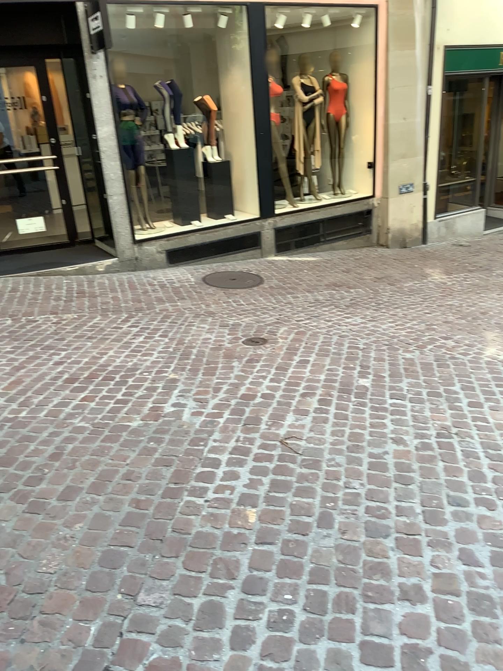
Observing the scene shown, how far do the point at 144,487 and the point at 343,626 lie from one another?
103 cm

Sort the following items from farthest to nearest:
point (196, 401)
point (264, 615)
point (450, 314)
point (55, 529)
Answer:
point (450, 314), point (196, 401), point (55, 529), point (264, 615)

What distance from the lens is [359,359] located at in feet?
12.5

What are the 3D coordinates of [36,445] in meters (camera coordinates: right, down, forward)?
(-1.05, 0.54, 2.71)

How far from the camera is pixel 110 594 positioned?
187 centimetres

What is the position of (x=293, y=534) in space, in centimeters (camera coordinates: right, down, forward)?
(15, 76, 209)

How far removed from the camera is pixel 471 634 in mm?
1683

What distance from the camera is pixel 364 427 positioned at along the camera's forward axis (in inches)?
113

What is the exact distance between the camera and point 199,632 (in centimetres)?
173

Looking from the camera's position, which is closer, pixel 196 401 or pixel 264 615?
pixel 264 615

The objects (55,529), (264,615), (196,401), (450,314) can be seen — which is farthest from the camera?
(450,314)

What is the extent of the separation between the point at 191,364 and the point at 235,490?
1.49 meters

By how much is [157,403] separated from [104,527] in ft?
3.42

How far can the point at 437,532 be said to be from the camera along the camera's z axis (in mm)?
2100

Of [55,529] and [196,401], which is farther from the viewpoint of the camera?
[196,401]

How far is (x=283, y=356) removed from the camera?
3.88m

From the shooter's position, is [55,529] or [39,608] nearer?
[39,608]

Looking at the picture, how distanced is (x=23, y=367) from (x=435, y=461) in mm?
2670

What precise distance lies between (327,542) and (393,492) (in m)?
0.43

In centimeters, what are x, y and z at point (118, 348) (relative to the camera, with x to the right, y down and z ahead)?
(-98, 11, 405)

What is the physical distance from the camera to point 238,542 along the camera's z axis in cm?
207

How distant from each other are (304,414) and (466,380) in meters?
1.15

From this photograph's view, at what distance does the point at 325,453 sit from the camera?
2.62 meters
